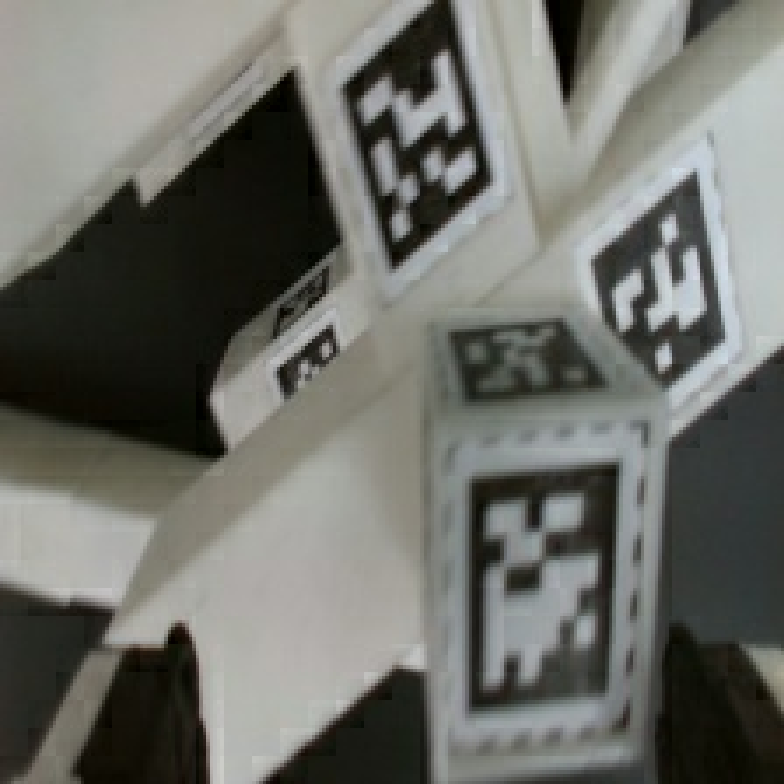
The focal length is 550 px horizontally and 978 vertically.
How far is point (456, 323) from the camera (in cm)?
9.6
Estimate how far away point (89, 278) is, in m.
0.195
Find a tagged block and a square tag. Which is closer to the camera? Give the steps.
Tagged block: at (544, 435), depth ≈ 7.2 cm
Square tag: at (656, 271), depth ≈ 10.0 cm
Depths: 7.2 < 10.0
Closer: tagged block
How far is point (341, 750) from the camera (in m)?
0.233
